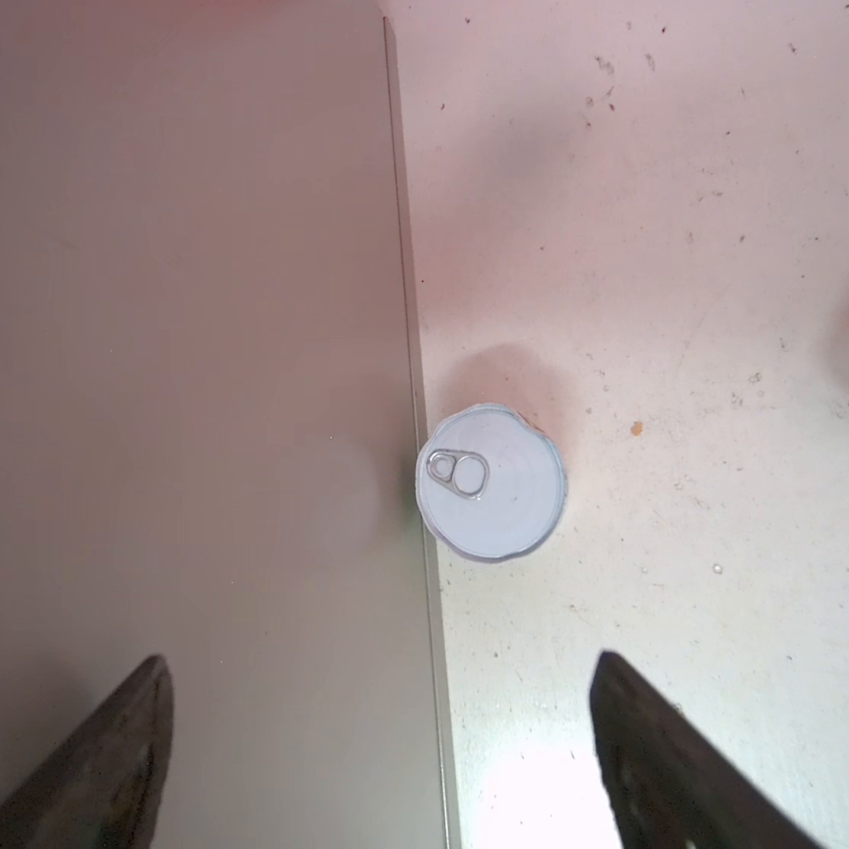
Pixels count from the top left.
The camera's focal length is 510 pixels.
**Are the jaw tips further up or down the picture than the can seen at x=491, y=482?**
down

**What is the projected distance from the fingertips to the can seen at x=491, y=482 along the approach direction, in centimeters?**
about 14.9 cm

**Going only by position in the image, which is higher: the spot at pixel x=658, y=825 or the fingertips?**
the fingertips

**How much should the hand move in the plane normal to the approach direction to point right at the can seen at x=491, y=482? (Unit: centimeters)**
6.3 cm to the right, then 6.7 cm down

